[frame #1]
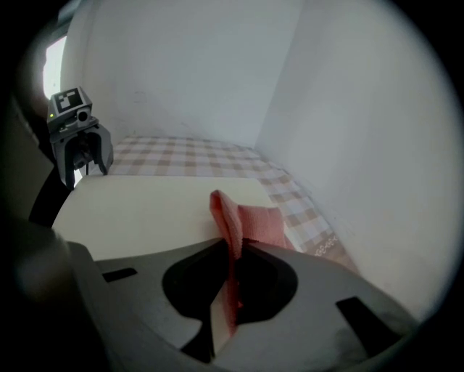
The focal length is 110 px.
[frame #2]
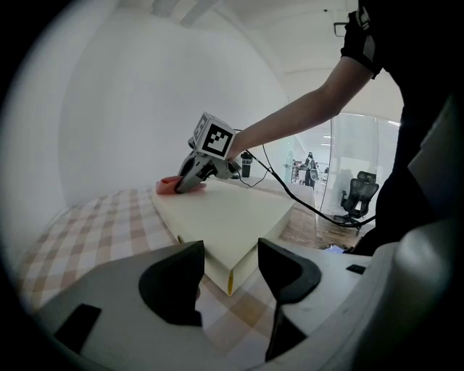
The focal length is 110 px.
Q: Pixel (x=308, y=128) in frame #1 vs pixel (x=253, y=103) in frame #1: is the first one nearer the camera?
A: Yes
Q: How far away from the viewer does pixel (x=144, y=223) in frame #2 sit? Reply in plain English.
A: Looks like 21.0 cm.
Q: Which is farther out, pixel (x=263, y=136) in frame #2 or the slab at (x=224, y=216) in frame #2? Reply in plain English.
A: The more distant is pixel (x=263, y=136) in frame #2.
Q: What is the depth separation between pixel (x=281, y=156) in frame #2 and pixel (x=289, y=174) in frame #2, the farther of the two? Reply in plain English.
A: By about 52.3 cm.
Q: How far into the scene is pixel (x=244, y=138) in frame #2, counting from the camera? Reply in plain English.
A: Around 25.1 cm.
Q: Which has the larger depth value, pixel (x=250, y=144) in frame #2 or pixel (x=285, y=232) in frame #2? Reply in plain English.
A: Pixel (x=250, y=144) in frame #2 lies farther out.
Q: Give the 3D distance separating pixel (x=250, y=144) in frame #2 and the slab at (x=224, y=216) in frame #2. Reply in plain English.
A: 19.5 cm
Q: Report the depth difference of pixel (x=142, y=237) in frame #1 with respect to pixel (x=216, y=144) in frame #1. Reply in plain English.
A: I'd say -37.9 cm.
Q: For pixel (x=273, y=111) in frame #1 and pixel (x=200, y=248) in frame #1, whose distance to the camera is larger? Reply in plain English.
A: Pixel (x=273, y=111) in frame #1 is further.
